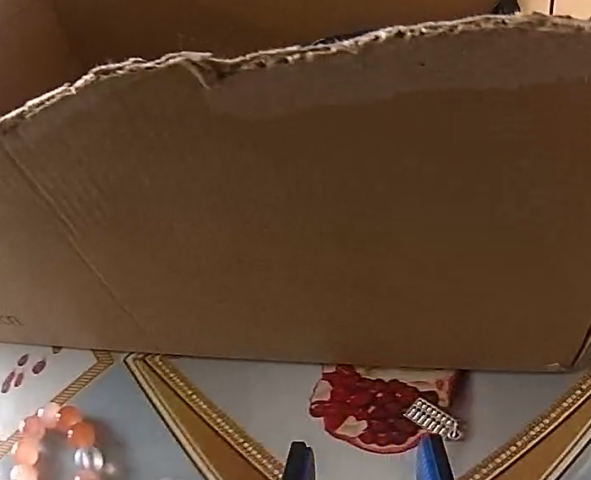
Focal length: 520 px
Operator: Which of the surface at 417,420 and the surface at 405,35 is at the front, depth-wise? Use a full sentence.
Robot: Of the surface at 417,420 and the surface at 405,35, the lower depth value goes to the surface at 405,35.
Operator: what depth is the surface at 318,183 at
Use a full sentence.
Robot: The camera sees the surface at 318,183 at a depth of 10.2 cm.
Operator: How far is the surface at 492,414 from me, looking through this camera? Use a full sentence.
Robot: The surface at 492,414 is at a depth of 14.1 cm.
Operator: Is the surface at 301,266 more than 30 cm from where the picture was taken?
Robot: no
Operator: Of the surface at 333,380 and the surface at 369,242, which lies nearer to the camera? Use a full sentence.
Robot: When the surface at 333,380 and the surface at 369,242 are compared by distance to the camera, the closer is the surface at 369,242.
